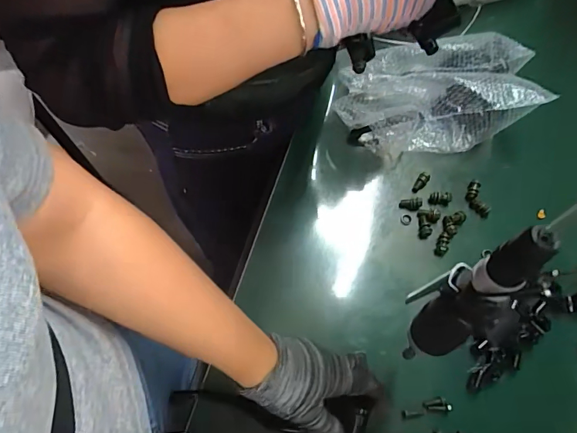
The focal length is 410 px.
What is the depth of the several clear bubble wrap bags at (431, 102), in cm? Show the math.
Edges: (345, 125), (550, 92)
Actual size ≈ 31.9 cm
Size in pixels = √((550 - 345)² + (125 - 92)²) = 208 px
Distance = focal length · actual size / size in pixels = 410 · 31.9 / 208 = 62.9 cm
